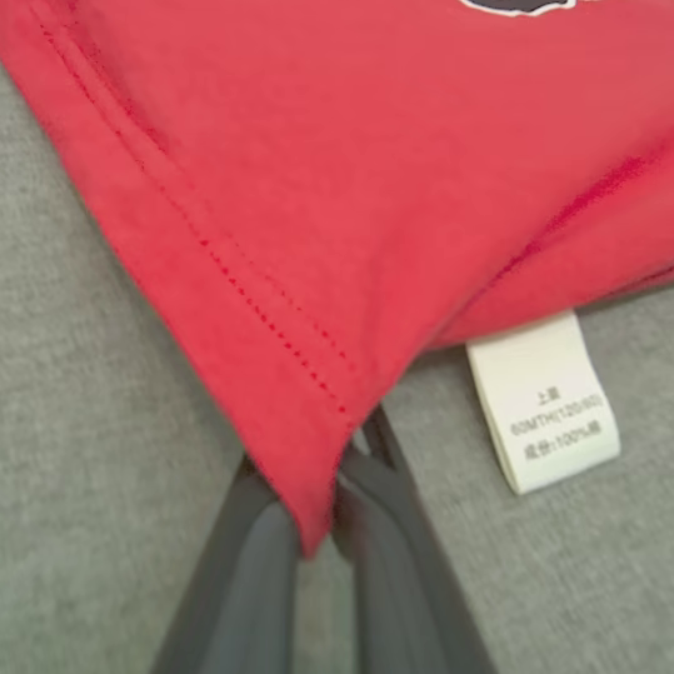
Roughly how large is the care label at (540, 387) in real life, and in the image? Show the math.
Actual size ≈ 2.9 cm
Edges: (520, 327), (569, 476)
Size in the image = √((569 − 520)² + (476 − 327)²) = 157 px
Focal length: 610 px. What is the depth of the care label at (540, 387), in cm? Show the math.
Distance from the camera = focal length × actual size ÷ size in the image = 610 × 2.9 ÷ 157 = 11.3 cm
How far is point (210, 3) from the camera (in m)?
0.158
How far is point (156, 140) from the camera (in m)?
0.126
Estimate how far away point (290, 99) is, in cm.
13.9
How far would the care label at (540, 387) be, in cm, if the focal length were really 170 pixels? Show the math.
Distance from the camera = focal length × actual size ÷ size in the image = 170 × 2.9 ÷ 157 = 3.1 cm
